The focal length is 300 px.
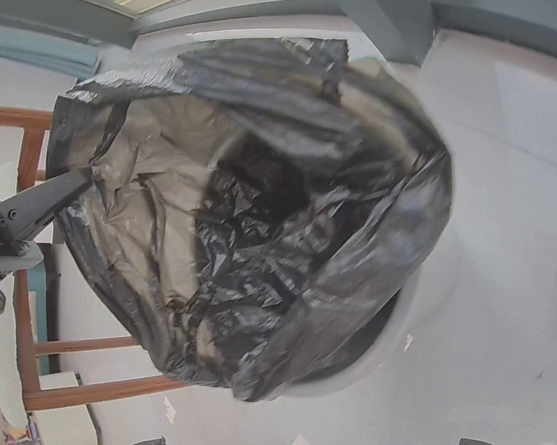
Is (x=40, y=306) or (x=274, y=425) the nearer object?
(x=274, y=425)

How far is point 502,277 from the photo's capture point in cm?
29.5

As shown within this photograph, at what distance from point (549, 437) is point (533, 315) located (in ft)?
0.506

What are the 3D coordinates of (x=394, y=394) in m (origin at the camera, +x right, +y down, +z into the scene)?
(0.161, 0.235, 0.358)

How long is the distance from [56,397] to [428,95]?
0.658 meters

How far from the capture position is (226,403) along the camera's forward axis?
0.605 m

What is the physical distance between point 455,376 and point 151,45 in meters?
1.476

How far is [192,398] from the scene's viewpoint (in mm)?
698

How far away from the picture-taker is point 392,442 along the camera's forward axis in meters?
0.343

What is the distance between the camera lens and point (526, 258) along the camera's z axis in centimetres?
27.9

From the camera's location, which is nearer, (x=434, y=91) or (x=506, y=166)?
(x=506, y=166)

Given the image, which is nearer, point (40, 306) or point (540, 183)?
point (540, 183)

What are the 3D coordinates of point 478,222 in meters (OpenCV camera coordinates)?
(0.239, -0.010, 0.325)

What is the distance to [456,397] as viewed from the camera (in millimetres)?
300

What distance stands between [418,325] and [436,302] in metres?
0.040

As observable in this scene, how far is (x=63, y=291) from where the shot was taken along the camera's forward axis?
1.940 meters

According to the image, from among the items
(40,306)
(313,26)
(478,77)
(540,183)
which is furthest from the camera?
(40,306)

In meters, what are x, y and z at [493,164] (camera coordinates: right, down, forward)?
(0.256, -0.083, 0.323)

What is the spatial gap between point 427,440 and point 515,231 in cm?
29.8

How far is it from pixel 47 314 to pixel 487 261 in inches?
114.10

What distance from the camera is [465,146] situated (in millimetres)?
351

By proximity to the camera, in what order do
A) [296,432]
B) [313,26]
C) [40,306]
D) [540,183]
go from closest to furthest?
[540,183] < [296,432] < [313,26] < [40,306]

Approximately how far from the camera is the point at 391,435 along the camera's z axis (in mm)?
345
